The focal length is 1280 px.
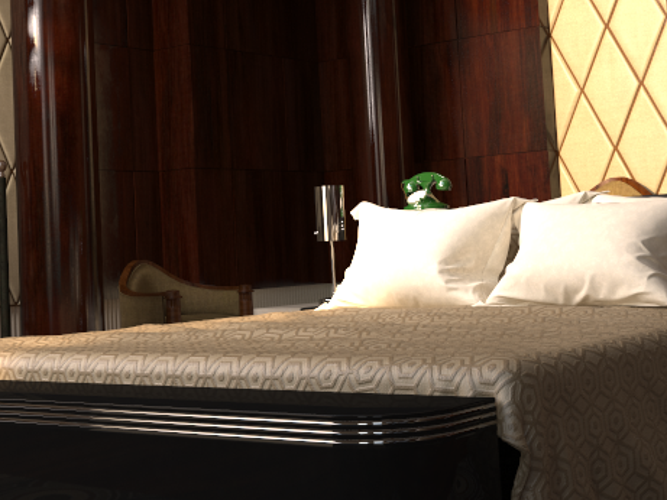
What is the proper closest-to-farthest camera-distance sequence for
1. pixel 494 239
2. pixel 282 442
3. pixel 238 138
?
pixel 282 442 → pixel 494 239 → pixel 238 138

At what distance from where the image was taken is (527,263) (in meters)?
3.10

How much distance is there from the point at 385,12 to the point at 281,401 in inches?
185

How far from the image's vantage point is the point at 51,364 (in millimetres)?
2417

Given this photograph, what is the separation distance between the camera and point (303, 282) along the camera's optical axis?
685 centimetres

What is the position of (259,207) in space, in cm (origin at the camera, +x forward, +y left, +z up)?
(657, 38, 22)

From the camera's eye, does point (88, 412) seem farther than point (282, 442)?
Yes

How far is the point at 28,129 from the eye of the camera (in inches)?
182

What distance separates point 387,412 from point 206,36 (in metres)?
4.79

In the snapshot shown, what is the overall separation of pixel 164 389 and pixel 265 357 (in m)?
0.18

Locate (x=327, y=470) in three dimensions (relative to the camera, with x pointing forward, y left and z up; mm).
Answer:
(1733, 9, -291)

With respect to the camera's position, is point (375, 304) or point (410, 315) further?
point (375, 304)

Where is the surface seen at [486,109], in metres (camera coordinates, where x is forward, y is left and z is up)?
(6.43, -0.77, 0.71)

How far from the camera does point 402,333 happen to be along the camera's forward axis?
94.2 inches

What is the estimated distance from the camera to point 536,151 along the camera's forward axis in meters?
6.30

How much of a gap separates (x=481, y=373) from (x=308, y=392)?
29cm

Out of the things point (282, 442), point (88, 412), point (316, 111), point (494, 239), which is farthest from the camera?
point (316, 111)

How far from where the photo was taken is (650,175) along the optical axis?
6.04 meters

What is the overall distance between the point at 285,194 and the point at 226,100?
2.12 ft

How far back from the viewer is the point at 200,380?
2.19m

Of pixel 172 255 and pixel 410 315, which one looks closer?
pixel 410 315

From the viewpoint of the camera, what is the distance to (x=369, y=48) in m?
6.39

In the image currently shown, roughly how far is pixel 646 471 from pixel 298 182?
4842mm
